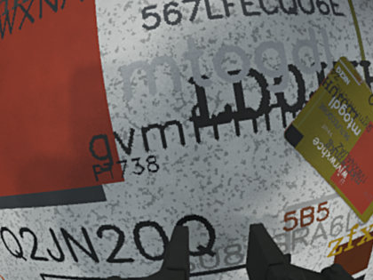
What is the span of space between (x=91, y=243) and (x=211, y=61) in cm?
11.0

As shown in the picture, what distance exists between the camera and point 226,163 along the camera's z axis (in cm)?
9.9

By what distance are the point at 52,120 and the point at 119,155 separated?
0.039 meters

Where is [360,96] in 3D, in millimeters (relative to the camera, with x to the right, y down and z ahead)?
(89, -23, 91)

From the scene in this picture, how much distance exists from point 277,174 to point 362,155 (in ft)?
0.171

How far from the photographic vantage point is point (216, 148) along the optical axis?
0.098 m

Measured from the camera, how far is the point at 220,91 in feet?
0.308

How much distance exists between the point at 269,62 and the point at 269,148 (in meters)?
0.038

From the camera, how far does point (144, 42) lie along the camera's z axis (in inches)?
3.60

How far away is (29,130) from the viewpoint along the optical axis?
0.099 metres

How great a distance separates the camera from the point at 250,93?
94mm

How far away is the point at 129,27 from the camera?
0.090 meters

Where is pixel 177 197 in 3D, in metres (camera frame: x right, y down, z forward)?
(-0.004, 0.026, 0.102)

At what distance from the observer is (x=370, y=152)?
0.312 feet

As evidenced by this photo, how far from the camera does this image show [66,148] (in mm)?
100

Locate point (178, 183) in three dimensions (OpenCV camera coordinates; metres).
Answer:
(-0.003, 0.020, 0.101)

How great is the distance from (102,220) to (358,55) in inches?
6.18
